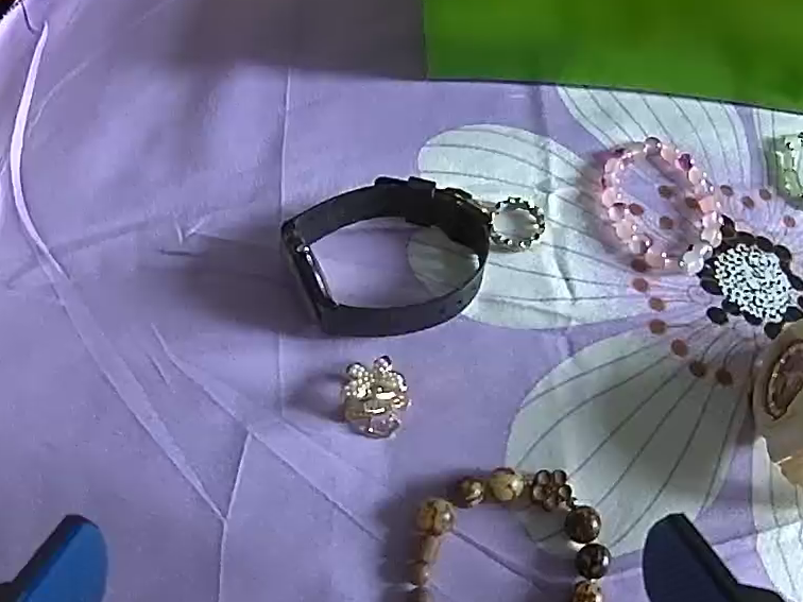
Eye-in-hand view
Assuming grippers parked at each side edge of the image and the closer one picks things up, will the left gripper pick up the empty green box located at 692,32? no
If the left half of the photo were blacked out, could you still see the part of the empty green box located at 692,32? yes
